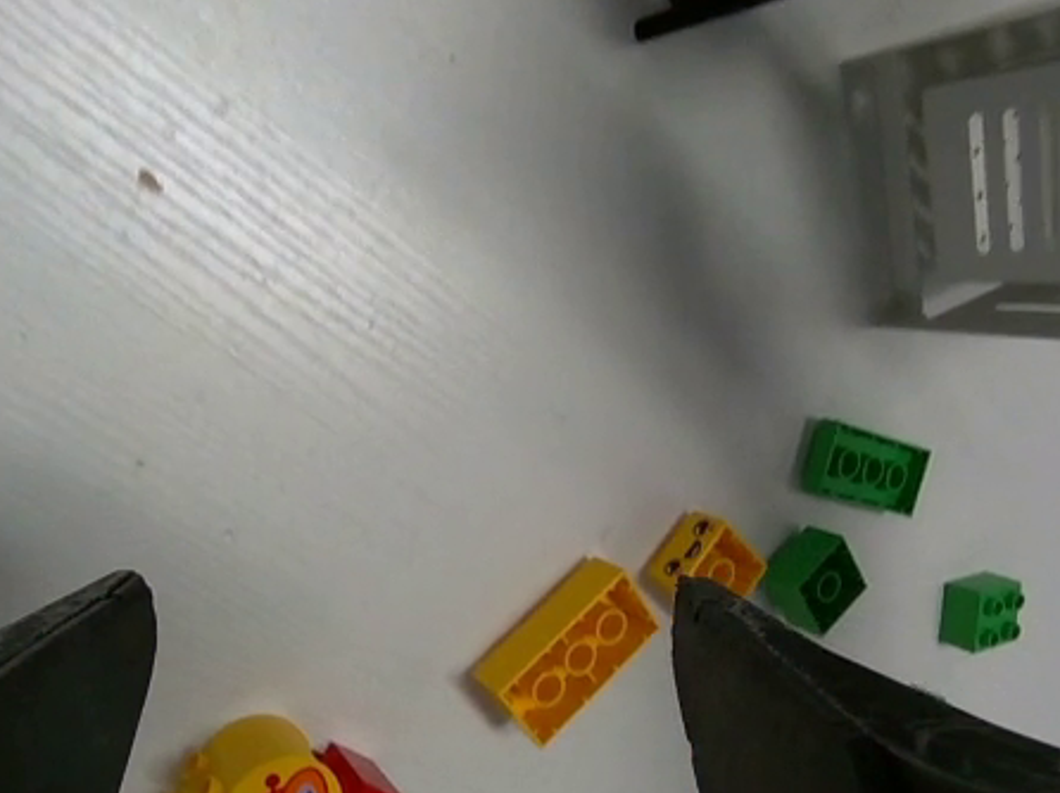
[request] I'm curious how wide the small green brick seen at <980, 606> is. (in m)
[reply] 0.036m
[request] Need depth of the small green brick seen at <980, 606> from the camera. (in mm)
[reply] 442mm
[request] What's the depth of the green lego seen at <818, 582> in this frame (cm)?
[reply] 38.3cm
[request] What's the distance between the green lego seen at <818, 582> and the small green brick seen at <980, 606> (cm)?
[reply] 11.9cm
